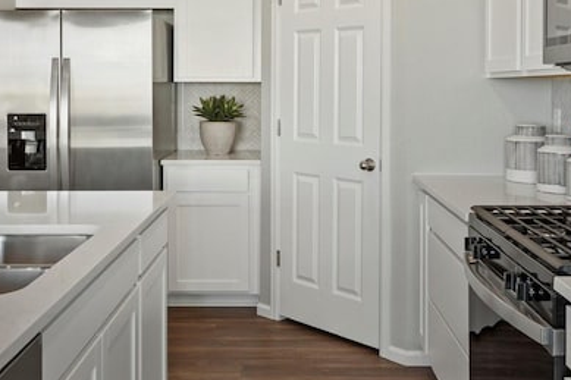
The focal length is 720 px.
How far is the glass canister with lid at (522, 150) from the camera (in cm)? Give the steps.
Endpoints: (527, 123), (517, 183)
Actual size ~ 25.5 cm
Apparent size = sqrt((527 - 517)**2 + (183 - 123)**2) = 61 px
Depth = focal length * actual size / apparent size = 720 * 25.5 / 61 = 301.0 cm
